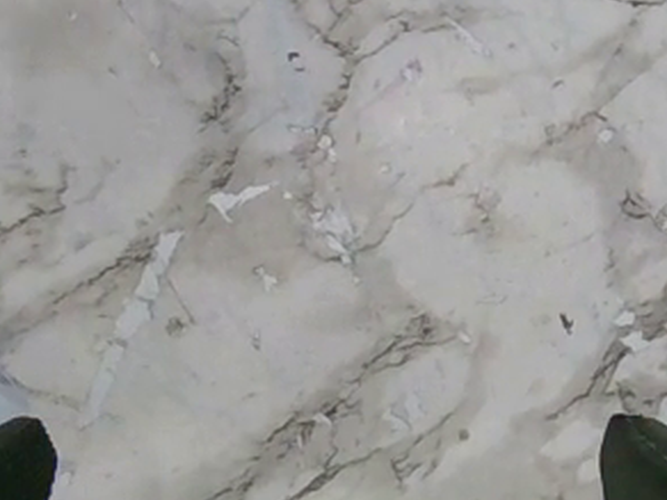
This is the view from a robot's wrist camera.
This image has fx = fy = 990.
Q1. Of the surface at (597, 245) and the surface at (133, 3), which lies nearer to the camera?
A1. The surface at (133, 3)

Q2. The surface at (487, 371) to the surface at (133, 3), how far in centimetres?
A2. About 16.4 centimeters

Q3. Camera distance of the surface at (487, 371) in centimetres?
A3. About 33.5 centimeters

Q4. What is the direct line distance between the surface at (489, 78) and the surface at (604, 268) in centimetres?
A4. About 8.2 centimeters

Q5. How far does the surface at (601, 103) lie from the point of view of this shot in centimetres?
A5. About 33.1 centimeters

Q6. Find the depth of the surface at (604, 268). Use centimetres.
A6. About 34.5 centimeters

